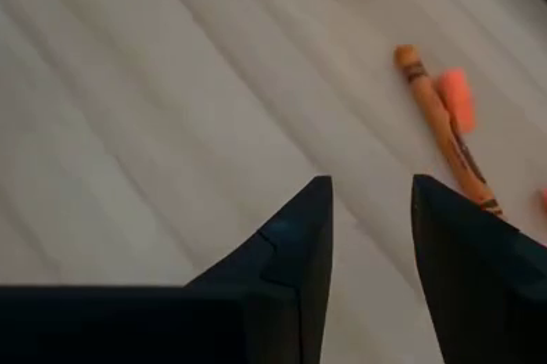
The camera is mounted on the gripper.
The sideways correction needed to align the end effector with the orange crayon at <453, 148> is 3.7 centimetres to the right.
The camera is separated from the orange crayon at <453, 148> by 17.6 centimetres.
